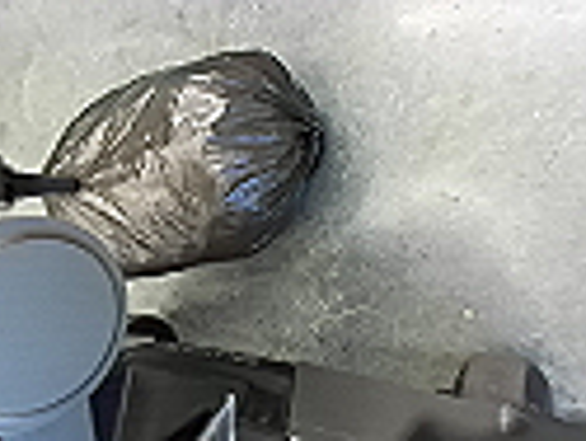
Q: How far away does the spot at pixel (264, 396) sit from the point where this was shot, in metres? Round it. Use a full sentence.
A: The depth of the spot at pixel (264, 396) is 0.38 m.
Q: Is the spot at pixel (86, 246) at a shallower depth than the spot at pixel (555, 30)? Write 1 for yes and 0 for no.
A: 1
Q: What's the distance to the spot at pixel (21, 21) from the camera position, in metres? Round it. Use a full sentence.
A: The camera is separated from the spot at pixel (21, 21) by 1.12 m.
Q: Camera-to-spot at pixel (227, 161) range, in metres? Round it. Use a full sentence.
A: The range from the camera to the spot at pixel (227, 161) is 0.46 m.
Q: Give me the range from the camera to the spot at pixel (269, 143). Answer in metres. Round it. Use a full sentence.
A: Relative to the camera, the spot at pixel (269, 143) sits at a depth of 0.47 m.
